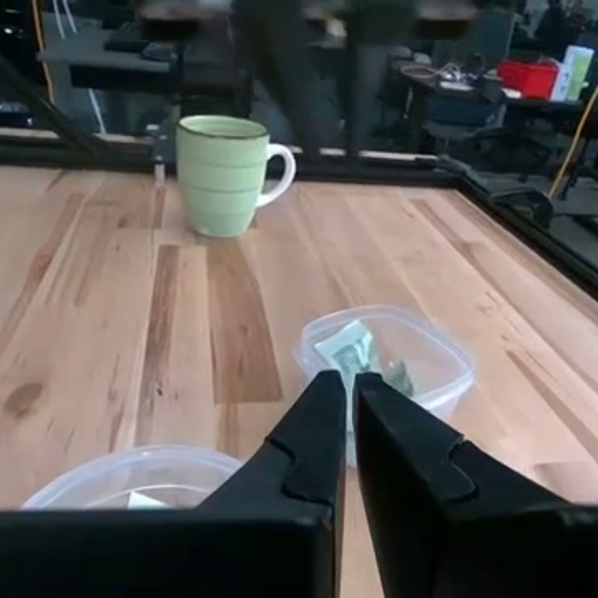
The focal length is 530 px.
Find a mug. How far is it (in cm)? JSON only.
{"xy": [223, 173], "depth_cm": 50.0}
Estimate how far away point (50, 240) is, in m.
0.494
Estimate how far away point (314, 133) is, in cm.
26.4
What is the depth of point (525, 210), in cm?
68.5
